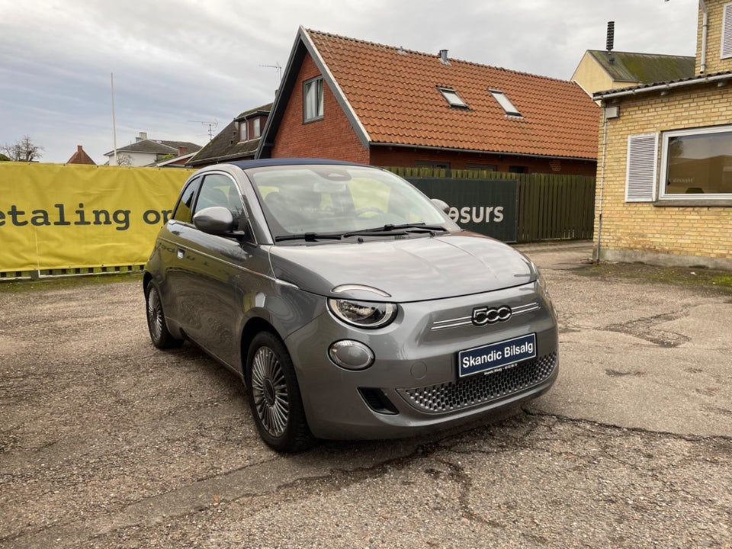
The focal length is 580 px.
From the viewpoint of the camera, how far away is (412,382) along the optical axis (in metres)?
2.79

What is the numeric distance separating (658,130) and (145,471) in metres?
11.0

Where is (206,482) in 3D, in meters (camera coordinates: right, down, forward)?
(-0.81, 1.05, 2.95)

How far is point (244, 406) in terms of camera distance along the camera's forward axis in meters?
4.02

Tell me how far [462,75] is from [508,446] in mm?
21047

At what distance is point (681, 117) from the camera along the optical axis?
10617mm

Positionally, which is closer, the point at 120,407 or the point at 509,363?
the point at 509,363

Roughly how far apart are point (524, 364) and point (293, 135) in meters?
20.7

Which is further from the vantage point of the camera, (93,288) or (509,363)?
(93,288)

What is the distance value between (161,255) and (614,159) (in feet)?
31.9

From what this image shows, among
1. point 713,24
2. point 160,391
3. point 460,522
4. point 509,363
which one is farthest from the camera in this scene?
point 713,24

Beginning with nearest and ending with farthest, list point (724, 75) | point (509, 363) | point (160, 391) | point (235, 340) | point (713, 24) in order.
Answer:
point (509, 363) < point (235, 340) < point (160, 391) < point (724, 75) < point (713, 24)

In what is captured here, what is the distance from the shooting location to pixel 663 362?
4.80m

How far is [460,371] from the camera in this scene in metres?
2.88

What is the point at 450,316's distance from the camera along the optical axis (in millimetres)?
2873

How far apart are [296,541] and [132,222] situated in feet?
33.2

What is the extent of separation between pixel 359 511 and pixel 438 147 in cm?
1652

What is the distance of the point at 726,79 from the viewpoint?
9.72m

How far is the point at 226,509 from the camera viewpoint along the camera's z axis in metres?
2.68

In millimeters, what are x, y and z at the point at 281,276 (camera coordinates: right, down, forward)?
(-459, 10, 3168)

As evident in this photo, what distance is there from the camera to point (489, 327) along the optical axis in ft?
9.80

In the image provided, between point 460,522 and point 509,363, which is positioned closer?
point 460,522

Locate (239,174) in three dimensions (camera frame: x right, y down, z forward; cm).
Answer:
(-89, -71, 409)
